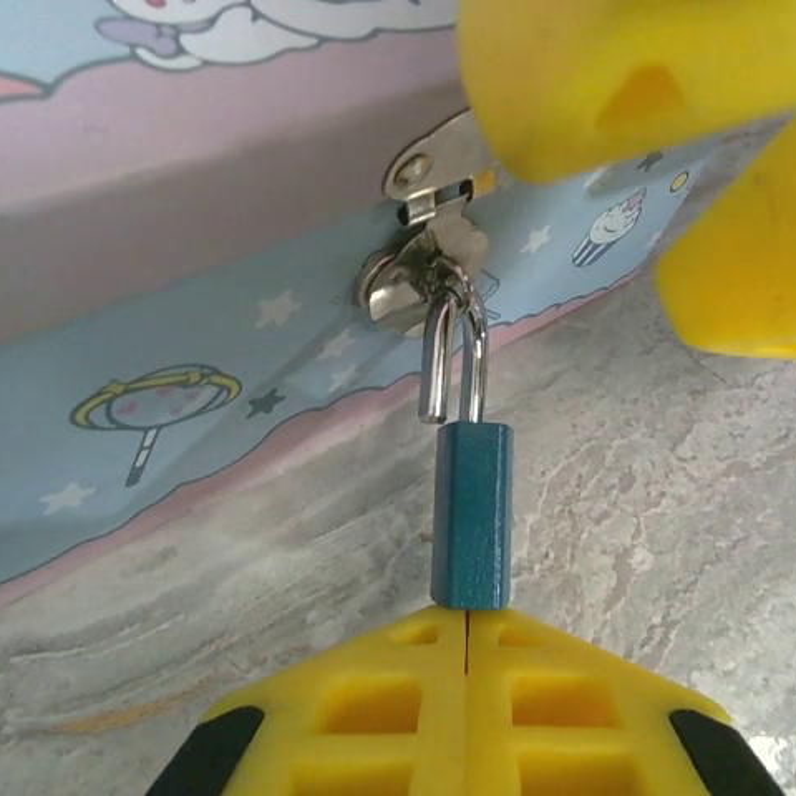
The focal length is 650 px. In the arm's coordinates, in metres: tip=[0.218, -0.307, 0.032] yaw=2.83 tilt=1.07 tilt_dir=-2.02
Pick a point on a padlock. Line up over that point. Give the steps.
Padlock: at (468, 514)
Spot straight below the gripper: (457, 639)
Offset right in the picture ~ -0.002 m
Offset up in the picture ~ 0.014 m
Picture right, in the arm's axes = (cos(yaw), sin(yaw)) = (cos(2.83), sin(2.83)) = (-0.952, 0.307)
Picture up, in the arm's axes = (-sin(yaw), cos(yaw)) = (-0.307, -0.952)
Move = offset right * picture right + offset up * picture up = -0.002 * (-0.952, 0.307) + 0.014 * (-0.307, -0.952) = (-0.002, -0.014) m
Goal = tip + move = (0.218, -0.307) + (-0.002, -0.014) = (0.216, -0.321) m
Distance to move = sqrt((-0.002)**2 + (-0.014)**2) = 0.014 m
Lined up before moving (within 0.02 m)? 0.014 < 0.02, so yes
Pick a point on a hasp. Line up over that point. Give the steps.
Hasp: at (423, 276)
Spot straight below the gripper: (457, 639)
Offset right in the picture ~ -0.012 m
Offset up in the picture ~ 0.041 m
Picture right, in the arm's axes = (cos(yaw), sin(yaw)) = (cos(2.83), sin(2.83)) = (-0.952, 0.307)
Picture up, in the arm's axes = (-sin(yaw), cos(yaw)) = (-0.307, -0.952)
Move = offset right * picture right + offset up * picture up = -0.012 * (-0.952, 0.307) + 0.041 * (-0.307, -0.952) = (-0.001, -0.043) m
Goal = tip + move = (0.218, -0.307) + (-0.001, -0.043) = (0.217, -0.350) m
Distance to move = sqrt((-0.001)**2 + (-0.043)**2) = 0.043 m
Lined up before moving (within 0.02 m)? 0.043 >= 0.02, so no
